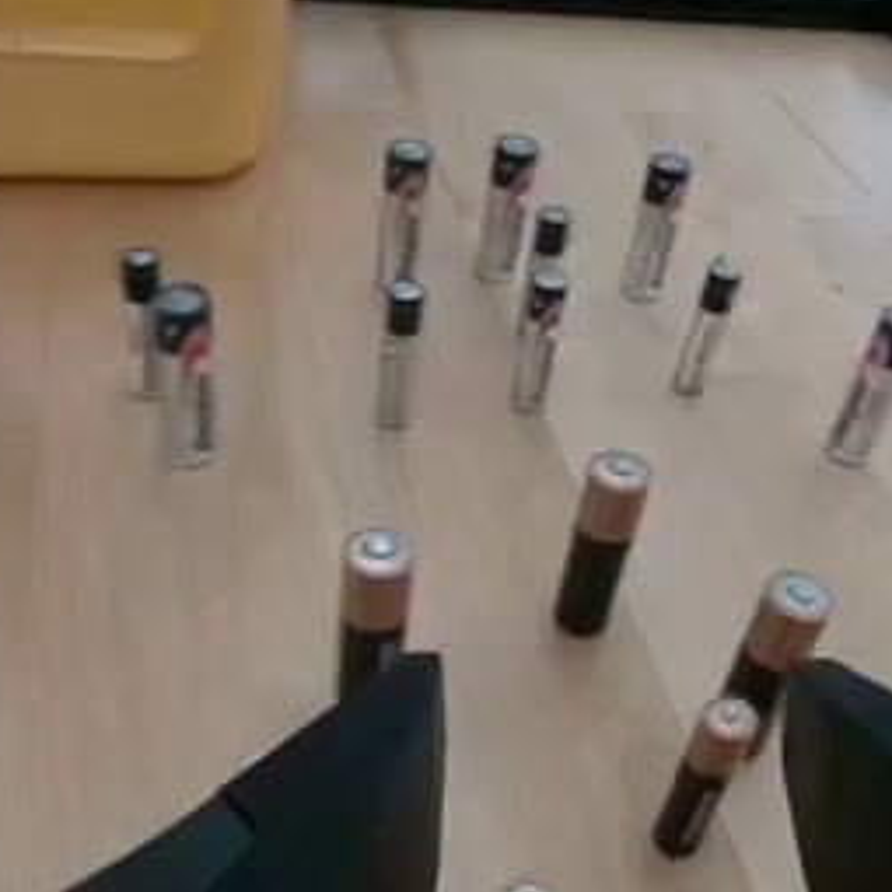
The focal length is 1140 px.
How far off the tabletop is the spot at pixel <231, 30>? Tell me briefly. The spot at pixel <231, 30> is 5.5 centimetres above the tabletop.
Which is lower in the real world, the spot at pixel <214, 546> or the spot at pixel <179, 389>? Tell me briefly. The one that's lower is the spot at pixel <214, 546>.
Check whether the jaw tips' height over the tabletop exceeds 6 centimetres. Yep
